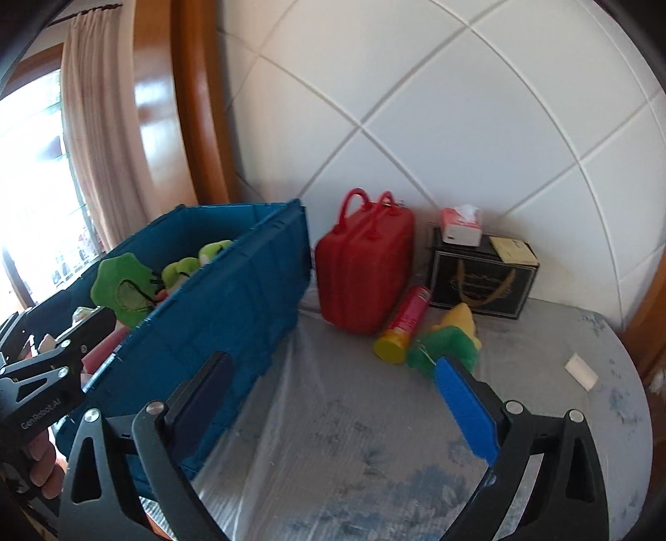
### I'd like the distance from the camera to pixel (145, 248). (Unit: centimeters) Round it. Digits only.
51

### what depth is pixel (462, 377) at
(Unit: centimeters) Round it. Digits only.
9

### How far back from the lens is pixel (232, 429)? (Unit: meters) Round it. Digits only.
0.40

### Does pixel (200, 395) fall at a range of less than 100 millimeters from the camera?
Yes

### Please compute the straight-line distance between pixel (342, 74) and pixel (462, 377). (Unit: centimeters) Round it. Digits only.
70

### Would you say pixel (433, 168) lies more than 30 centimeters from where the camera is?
Yes

